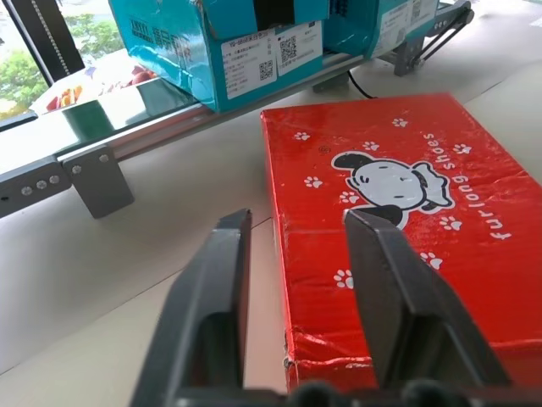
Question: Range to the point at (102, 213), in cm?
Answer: 27.5 cm

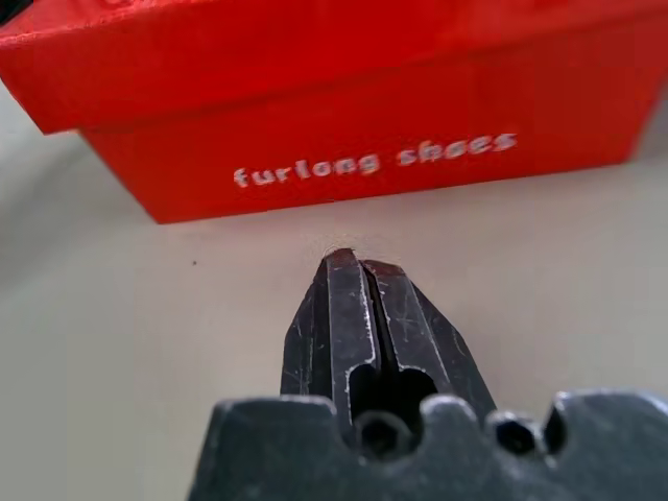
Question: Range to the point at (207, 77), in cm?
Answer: 12.9 cm

